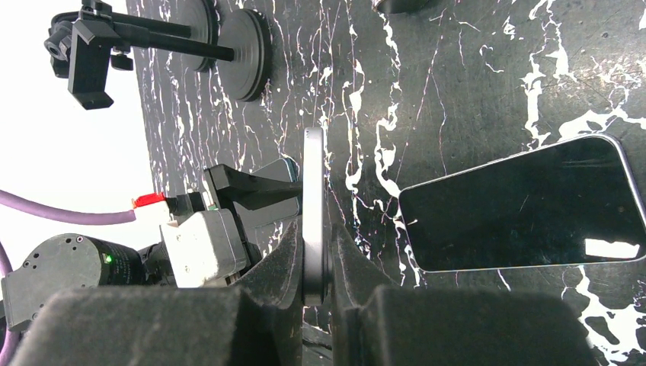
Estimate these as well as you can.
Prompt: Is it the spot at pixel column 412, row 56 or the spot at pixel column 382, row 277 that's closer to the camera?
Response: Going with the spot at pixel column 382, row 277.

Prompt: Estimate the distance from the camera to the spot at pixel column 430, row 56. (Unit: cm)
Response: Roughly 25 cm from the viewpoint.

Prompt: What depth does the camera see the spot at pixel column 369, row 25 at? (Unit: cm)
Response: It's 28 cm away.

